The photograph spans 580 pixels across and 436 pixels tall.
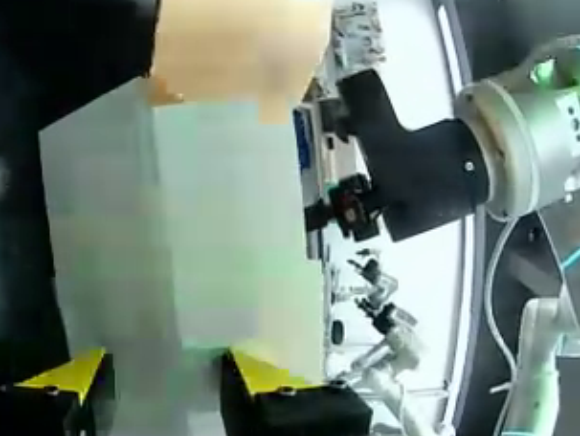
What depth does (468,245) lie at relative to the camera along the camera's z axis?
470.7 centimetres

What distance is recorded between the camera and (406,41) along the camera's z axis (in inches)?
182.36

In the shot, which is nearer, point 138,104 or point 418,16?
point 138,104

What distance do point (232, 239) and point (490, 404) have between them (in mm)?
5539

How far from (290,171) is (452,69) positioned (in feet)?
16.56

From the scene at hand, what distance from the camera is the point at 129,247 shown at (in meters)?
0.10

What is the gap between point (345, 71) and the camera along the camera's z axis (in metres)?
4.72

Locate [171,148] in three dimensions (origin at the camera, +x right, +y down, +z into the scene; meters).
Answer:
(-0.031, -0.019, 0.102)

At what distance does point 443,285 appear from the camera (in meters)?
4.90

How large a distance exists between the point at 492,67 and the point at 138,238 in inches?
197.07

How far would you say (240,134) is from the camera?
0.369 feet

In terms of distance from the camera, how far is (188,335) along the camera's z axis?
104 millimetres

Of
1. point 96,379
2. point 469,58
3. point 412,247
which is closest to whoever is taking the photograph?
point 96,379

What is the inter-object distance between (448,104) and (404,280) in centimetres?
220.9

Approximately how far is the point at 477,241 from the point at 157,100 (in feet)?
16.55

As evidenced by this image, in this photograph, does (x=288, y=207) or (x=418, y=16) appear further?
(x=418, y=16)

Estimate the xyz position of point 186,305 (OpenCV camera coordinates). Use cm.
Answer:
(-2.7, 2.3, 10.4)

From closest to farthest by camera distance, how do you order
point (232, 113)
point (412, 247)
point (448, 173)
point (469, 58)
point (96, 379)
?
point (96, 379) < point (232, 113) < point (448, 173) < point (469, 58) < point (412, 247)

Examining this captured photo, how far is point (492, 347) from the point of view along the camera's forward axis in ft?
14.77

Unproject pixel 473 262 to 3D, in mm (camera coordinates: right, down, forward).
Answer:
(2312, 543, 4625)

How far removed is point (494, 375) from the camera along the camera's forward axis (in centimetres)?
441.9

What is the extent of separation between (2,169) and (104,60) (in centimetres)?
7.9

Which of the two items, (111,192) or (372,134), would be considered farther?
(372,134)
